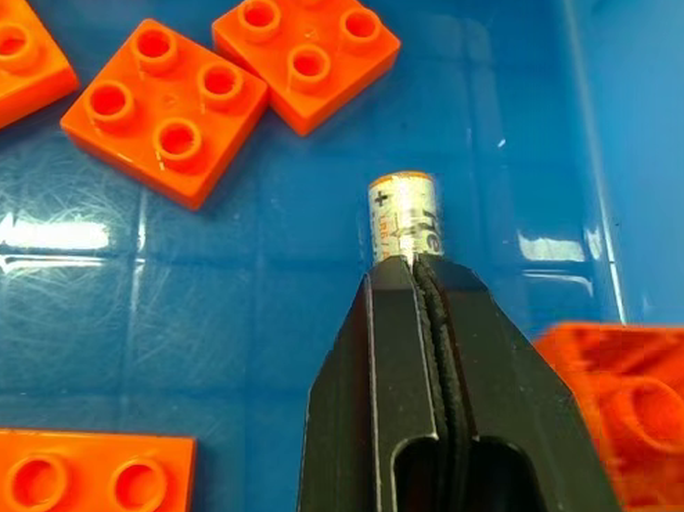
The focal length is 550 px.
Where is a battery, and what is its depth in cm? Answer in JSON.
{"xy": [405, 219], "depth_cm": 10.6}
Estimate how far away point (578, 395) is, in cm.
9.0
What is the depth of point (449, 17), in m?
0.149
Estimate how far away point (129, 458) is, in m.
0.094
